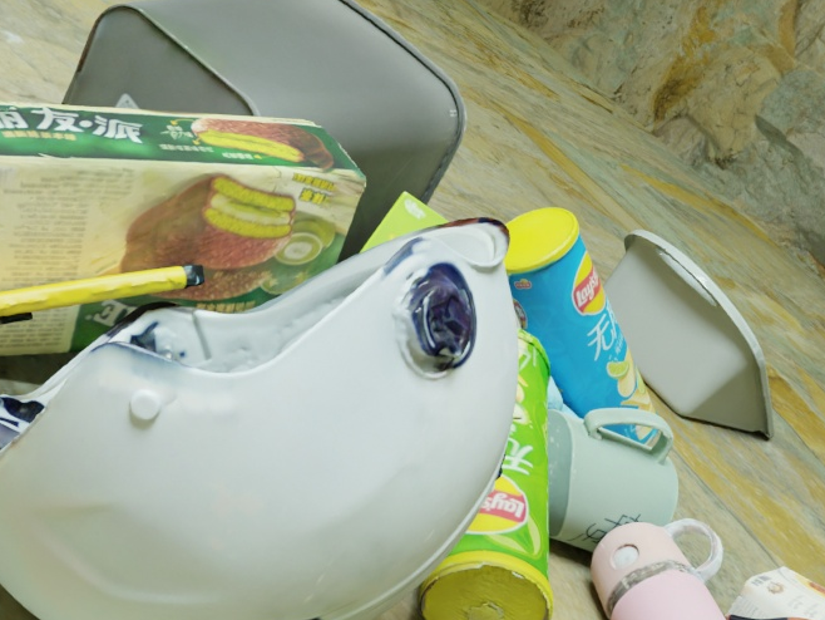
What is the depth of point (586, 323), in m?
0.866
